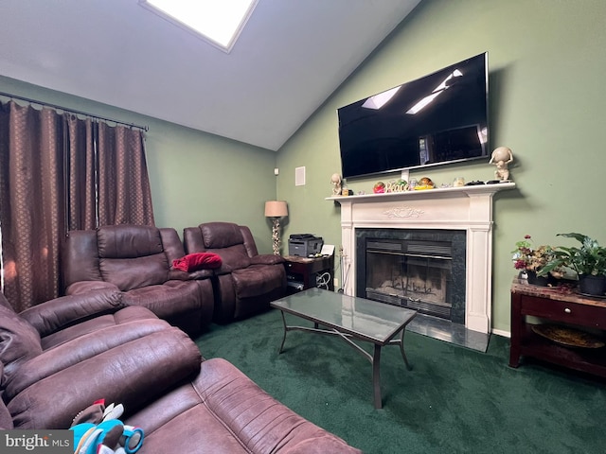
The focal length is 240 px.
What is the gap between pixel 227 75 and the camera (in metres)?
2.54

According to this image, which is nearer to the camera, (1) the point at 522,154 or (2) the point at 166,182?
(1) the point at 522,154

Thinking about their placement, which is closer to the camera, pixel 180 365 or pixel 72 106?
pixel 180 365

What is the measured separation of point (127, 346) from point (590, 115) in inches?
122

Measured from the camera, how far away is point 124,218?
2559mm

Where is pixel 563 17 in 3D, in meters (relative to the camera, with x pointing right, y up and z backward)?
(1.94, 1.56, -1.79)

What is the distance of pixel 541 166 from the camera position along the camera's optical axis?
191cm

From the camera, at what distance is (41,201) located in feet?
7.00

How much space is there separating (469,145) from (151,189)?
3.36m

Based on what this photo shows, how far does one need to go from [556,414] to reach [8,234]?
3958 millimetres

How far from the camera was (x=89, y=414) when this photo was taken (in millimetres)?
658

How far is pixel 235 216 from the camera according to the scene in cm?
360

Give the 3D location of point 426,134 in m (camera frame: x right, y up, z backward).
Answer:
(1.22, 0.91, -2.38)

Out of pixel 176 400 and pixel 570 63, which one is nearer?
pixel 176 400

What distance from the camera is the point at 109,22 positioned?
185 cm

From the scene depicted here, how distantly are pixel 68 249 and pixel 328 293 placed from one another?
7.53ft

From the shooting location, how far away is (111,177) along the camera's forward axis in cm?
252

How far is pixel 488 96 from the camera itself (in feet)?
6.56

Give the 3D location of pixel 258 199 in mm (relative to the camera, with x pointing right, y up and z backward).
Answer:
(-718, 446, -3846)

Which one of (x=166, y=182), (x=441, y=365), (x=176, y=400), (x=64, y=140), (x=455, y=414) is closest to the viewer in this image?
(x=176, y=400)

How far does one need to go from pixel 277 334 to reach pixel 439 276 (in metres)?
1.75

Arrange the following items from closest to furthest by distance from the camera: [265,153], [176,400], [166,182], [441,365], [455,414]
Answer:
1. [176,400]
2. [455,414]
3. [441,365]
4. [166,182]
5. [265,153]

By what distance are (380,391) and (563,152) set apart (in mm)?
2195
